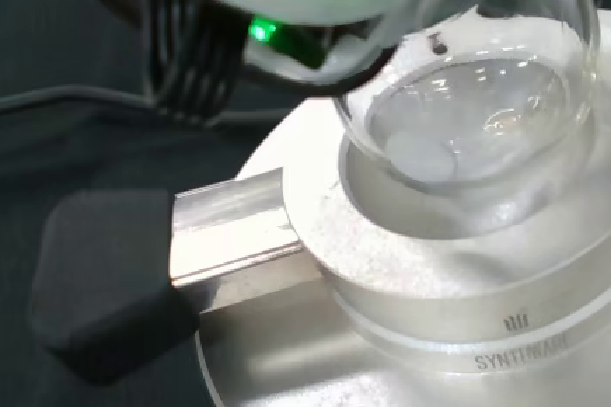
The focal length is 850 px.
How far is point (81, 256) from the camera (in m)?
0.184
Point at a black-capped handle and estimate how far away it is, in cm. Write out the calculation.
Position in the image: (108, 312)
Edges: (30, 300), (168, 272)
Size in the image = sqrt((168 - 30)**2 + (300 - 272)**2) = 141 px
True size ~ 2.9 cm
Distance = focal length * true size / size in the image = 850 * 2.9 / 141 = 17.5 cm
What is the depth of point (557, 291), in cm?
15.4
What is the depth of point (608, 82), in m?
0.165
